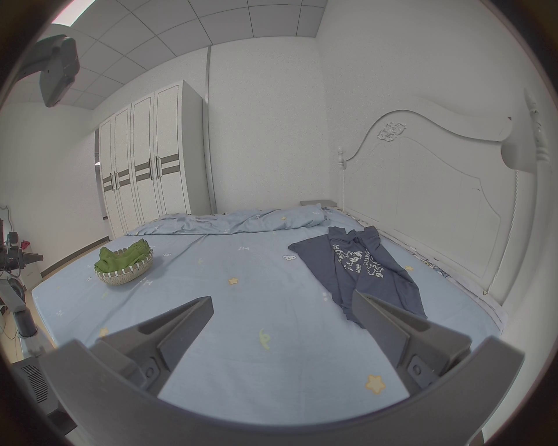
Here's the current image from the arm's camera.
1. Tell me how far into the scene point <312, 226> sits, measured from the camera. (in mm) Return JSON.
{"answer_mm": 936}
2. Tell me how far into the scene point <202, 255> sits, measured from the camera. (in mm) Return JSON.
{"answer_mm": 637}
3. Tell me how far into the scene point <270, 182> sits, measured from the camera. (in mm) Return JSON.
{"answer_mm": 1885}
